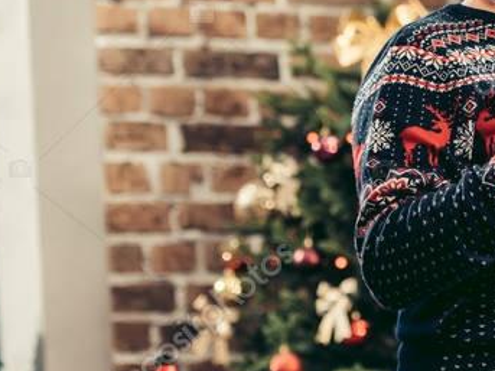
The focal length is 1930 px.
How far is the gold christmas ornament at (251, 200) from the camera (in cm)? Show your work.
Opposite edges: (232, 203), (275, 203)
Real span ≈ 10.1 cm
Span in the image = 275 - 232 = 43 px
Depth = focal length · real span / span in the image = 1930 · 10.1 / 43 = 453.3 cm
